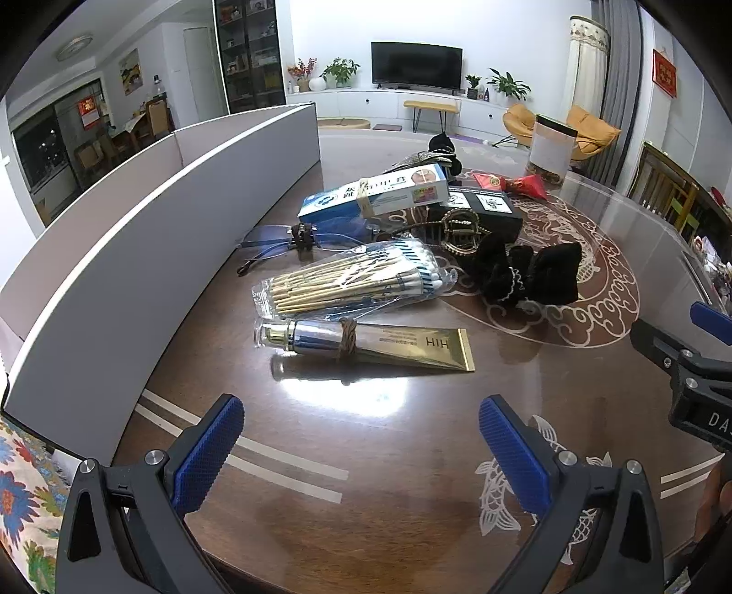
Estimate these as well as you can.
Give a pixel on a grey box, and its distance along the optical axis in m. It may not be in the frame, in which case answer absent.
(137, 238), 0.141 meters
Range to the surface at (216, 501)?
~0.124 meters
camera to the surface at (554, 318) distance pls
~0.201 meters
